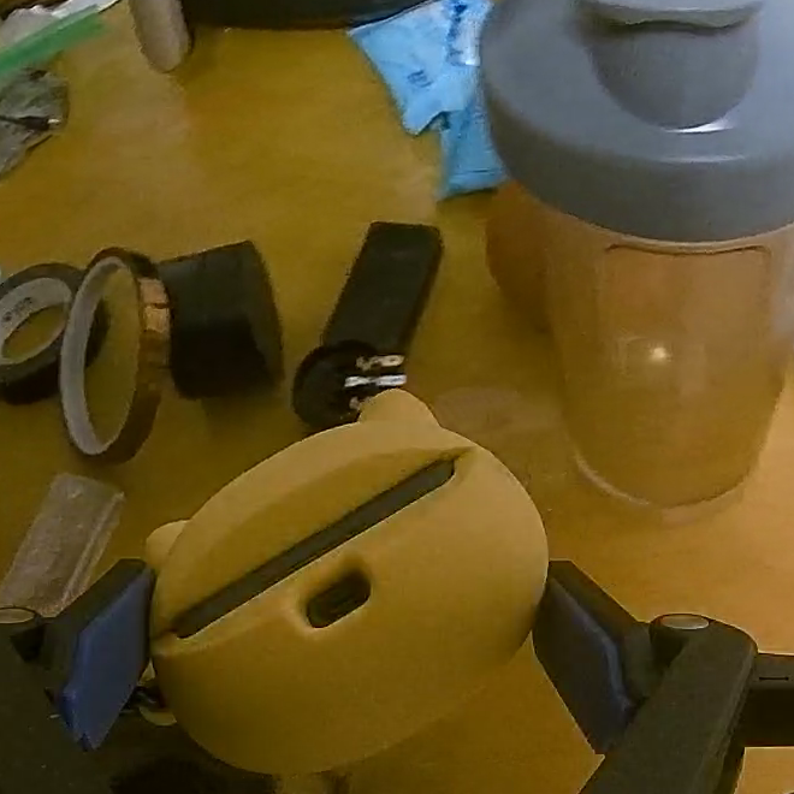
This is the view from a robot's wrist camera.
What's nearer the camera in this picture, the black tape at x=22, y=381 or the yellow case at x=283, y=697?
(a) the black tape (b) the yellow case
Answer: b
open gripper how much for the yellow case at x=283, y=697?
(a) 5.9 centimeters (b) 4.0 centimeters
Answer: a
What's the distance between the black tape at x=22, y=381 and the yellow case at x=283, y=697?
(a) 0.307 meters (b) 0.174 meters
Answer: a
